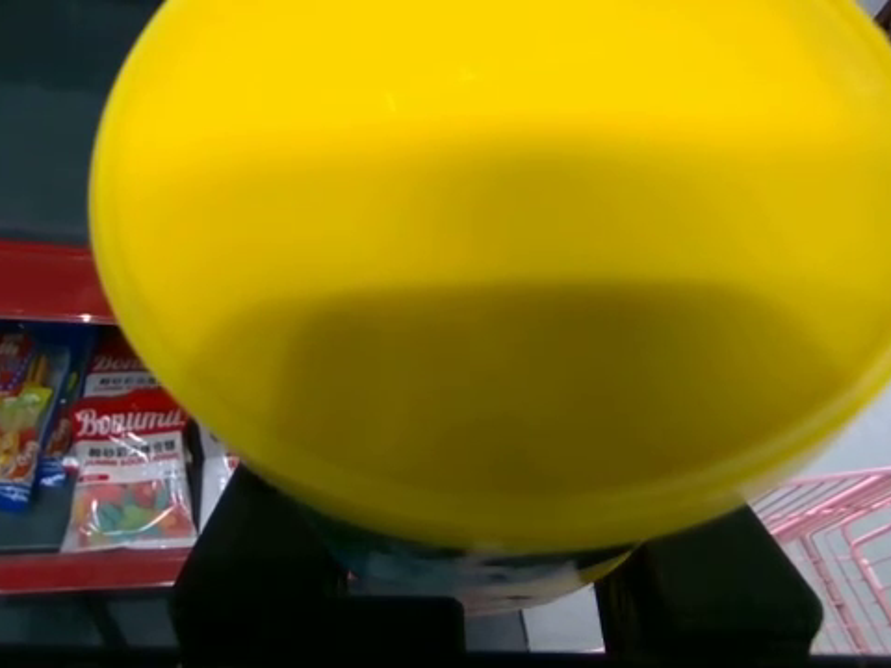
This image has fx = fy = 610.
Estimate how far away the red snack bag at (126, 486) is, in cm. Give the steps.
Physical span: about 16.1 cm
Endpoints: (124, 397), (129, 547)
Span in the image = sqrt((129 - 124)^2 + (547 - 397)^2) = 150 px
Distance from the camera = focal length * physical span / span in the image = 610 * 16.1 / 150 = 65.5 cm
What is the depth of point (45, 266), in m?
0.30
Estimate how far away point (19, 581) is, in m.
0.59
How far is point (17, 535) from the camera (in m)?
0.60
